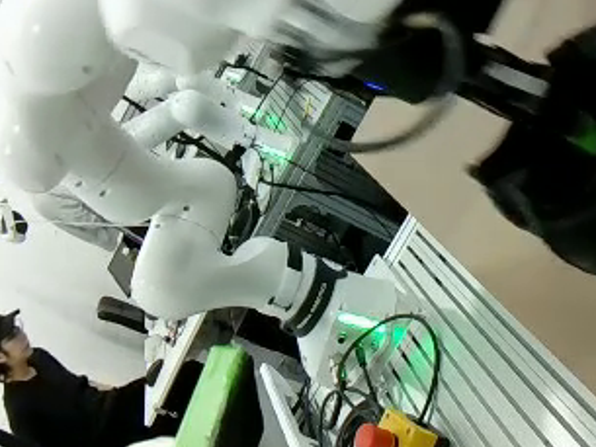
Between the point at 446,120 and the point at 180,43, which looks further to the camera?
the point at 446,120

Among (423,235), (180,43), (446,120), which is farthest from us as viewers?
(423,235)

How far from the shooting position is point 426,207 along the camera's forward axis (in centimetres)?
86.3

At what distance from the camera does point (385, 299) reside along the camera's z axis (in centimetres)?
109.4

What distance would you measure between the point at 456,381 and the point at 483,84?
21.96 inches

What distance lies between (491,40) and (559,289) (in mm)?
451

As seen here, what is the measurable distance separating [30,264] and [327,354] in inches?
119.87

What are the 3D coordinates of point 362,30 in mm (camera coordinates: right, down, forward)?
(32, -100, 355)

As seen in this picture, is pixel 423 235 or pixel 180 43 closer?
pixel 180 43

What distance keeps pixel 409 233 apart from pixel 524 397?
47.4 centimetres

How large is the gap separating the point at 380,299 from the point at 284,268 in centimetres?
15.8

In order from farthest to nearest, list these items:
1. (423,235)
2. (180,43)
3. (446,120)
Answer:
1. (423,235)
2. (446,120)
3. (180,43)

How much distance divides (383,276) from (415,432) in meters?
0.406

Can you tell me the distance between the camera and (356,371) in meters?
1.087

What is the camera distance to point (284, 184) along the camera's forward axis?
2.134 metres

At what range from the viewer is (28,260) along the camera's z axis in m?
3.738

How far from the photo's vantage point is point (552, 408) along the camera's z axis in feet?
2.300

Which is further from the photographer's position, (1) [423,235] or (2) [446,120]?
(1) [423,235]

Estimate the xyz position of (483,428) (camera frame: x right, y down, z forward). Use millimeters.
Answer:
(212, 246, 794)

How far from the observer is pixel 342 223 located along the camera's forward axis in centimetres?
249.8

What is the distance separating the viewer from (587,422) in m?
0.648

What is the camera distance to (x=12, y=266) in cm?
360.0

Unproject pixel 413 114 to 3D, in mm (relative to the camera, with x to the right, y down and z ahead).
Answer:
(170, -163, 1032)
